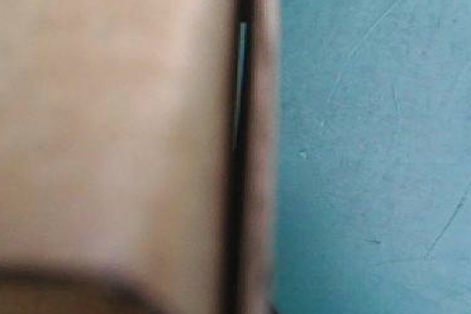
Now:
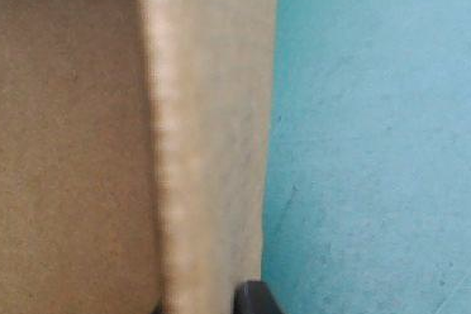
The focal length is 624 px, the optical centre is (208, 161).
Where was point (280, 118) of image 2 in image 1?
out of view
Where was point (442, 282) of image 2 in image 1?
out of view
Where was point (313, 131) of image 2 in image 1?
out of view
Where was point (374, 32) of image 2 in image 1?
out of view
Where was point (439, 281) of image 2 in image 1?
out of view
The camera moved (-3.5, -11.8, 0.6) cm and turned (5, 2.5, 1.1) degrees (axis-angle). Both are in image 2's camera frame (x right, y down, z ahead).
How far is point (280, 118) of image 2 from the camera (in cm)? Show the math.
Match in image 1: out of view, so can't triangulate
Estimated depth ≈ 33.7 cm
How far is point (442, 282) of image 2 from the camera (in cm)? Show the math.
Match in image 1: out of view, so can't triangulate
Estimated depth ≈ 29.7 cm
